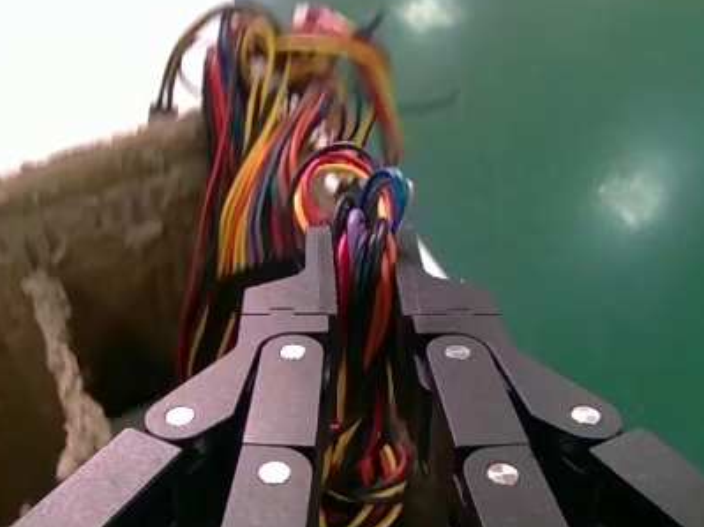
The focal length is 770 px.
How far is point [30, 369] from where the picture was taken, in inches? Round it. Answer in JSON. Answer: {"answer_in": 11}
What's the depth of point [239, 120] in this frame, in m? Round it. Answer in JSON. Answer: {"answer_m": 0.25}
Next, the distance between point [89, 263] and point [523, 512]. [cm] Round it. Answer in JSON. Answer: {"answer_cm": 21}
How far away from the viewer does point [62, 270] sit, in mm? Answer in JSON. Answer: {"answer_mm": 257}
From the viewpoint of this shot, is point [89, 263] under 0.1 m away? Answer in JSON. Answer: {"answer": false}
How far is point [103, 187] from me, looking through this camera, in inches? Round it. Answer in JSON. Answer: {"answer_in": 10}
